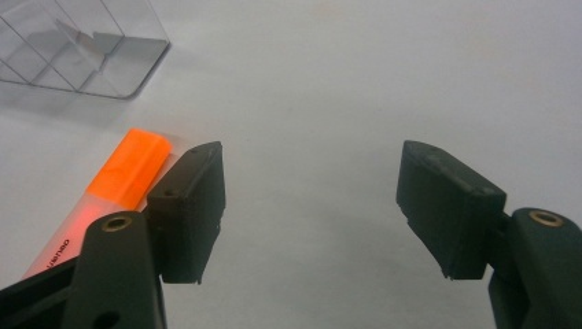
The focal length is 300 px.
[request] Can you tell if pixel 202,252 is closer to the camera than pixel 185,310?
[reply] yep
[request] Pixel 65,61 — depth? Answer in mm.
[reply] approx. 172 mm
[request] Which is further into the scene, pixel 85,52 or pixel 396,30?
[reply] pixel 396,30
[request] Which is the far one, pixel 398,162 or pixel 559,61?
[reply] pixel 559,61
[request] From pixel 202,252, how far is pixel 396,30? Answer in mm.
[reply] approx. 191 mm
[request] Now find how far pixel 85,52 is from pixel 65,61. Answer in mm.
[reply] approx. 23 mm
